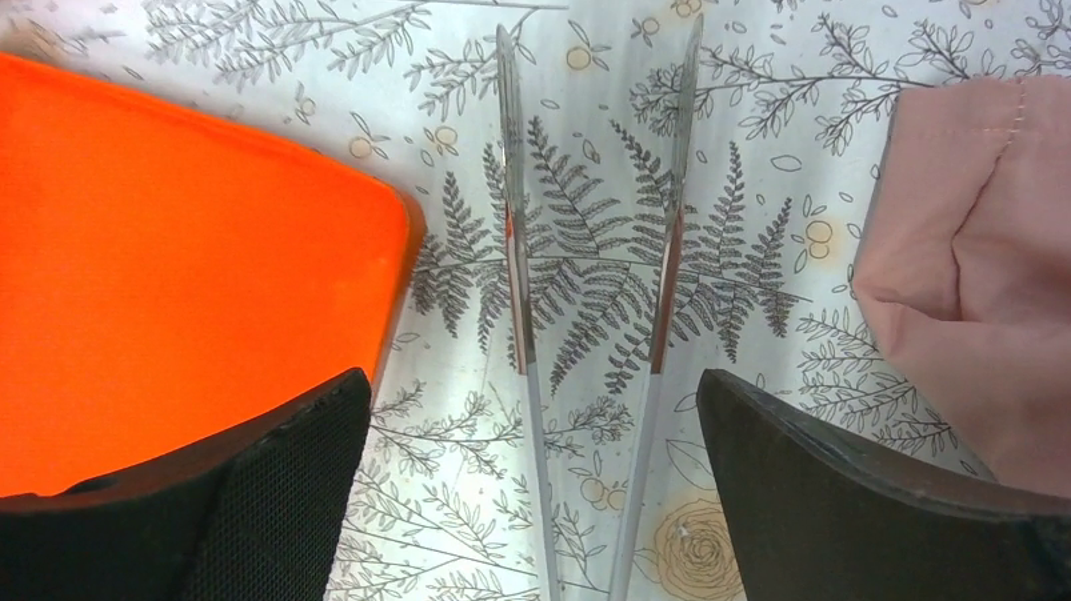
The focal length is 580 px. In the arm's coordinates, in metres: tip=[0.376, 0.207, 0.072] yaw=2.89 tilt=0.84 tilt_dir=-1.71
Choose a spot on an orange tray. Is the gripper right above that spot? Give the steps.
Orange tray: at (194, 256)
Going straight down, the gripper lands at: (559, 353)
Error right in the picture ≈ -0.146 m
Error up in the picture ≈ 0.038 m
Picture right, in the arm's axes = (cos(yaw), sin(yaw)) = (cos(2.89), sin(2.89)) = (-0.969, 0.249)
Picture up, in the arm's axes = (-sin(yaw), cos(yaw)) = (-0.249, -0.969)
Move = error right × picture right + error up × picture up = -0.146 × (-0.969, 0.249) + 0.038 × (-0.249, -0.969) = (0.132, -0.073) m
New position = tip + move = (0.376, 0.207) + (0.132, -0.073) = (0.508, 0.134) m
Length of the move = √(0.132² + (-0.073)²) = 0.151 m
Lined up (within 0.02 m)? 0.151 ≥ 0.02, so no
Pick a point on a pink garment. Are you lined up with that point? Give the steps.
Pink garment: at (979, 253)
Going straight down, the gripper lands at: (559, 353)
Error right in the picture ≈ 0.141 m
Error up in the picture ≈ 0.036 m
Picture right, in the arm's axes = (cos(yaw), sin(yaw)) = (cos(2.89), sin(2.89)) = (-0.969, 0.249)
Picture up, in the arm's axes = (-sin(yaw), cos(yaw)) = (-0.249, -0.969)
Move = error right × picture right + error up × picture up = 0.141 × (-0.969, 0.249) + 0.036 × (-0.249, -0.969) = (-0.146, 0.000) m
New position = tip + move = (0.376, 0.207) + (-0.146, 0.000) = (0.230, 0.207) m
Length of the move = √((-0.146)² + 0.000²) = 0.146 m
Lined up (within 0.02 m)? 0.146 ≥ 0.02, so no
